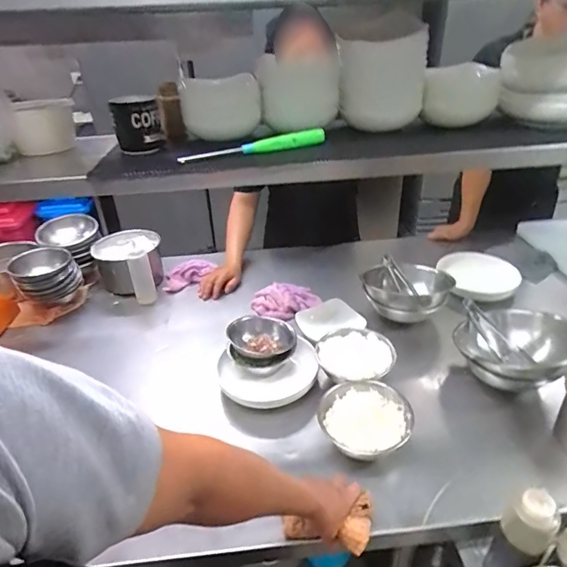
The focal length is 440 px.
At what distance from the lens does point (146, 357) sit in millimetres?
1198

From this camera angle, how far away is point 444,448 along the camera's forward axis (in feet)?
2.766

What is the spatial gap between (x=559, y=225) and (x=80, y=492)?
5.240ft

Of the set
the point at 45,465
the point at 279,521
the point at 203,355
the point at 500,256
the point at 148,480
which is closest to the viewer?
the point at 45,465

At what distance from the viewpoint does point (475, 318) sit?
104.2cm

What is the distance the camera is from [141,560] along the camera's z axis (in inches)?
26.56

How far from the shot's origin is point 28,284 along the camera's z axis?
121.0 centimetres

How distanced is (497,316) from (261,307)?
599mm

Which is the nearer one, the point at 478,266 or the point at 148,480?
the point at 148,480

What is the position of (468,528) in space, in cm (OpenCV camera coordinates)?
(30.7, 40.9, 73.6)

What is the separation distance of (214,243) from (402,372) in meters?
1.585

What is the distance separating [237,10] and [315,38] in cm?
45.0

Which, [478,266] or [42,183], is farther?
[478,266]

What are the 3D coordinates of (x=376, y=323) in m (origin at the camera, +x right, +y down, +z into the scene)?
(0.270, 0.116, 1.287)

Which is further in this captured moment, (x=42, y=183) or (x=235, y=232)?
(x=235, y=232)

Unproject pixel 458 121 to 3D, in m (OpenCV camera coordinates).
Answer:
(0.347, -0.321, 0.877)

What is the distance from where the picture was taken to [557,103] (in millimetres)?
807

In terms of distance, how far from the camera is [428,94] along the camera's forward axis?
0.836 metres

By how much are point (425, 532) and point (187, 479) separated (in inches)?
20.67

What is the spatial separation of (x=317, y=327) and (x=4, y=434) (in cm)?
97.3

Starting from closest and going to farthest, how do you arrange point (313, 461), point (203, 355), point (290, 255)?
point (313, 461)
point (203, 355)
point (290, 255)

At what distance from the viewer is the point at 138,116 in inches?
30.65

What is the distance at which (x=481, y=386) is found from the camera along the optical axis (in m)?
0.958
